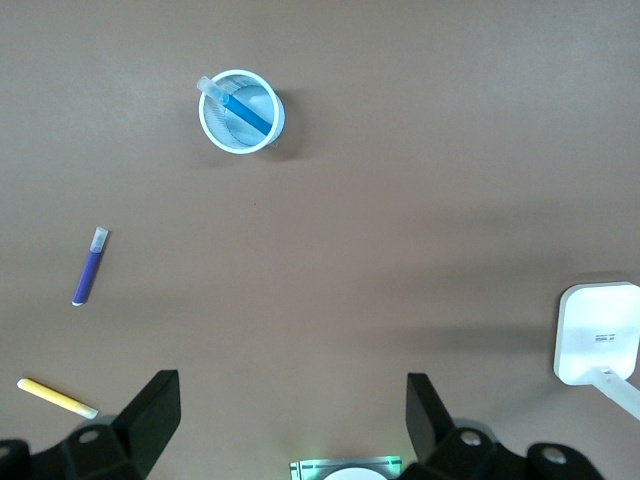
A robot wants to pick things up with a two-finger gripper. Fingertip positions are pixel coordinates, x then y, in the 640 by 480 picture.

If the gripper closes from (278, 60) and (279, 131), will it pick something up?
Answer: No

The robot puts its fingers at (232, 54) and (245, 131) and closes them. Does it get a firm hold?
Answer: Yes

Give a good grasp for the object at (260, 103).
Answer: [[203, 68], [253, 131]]

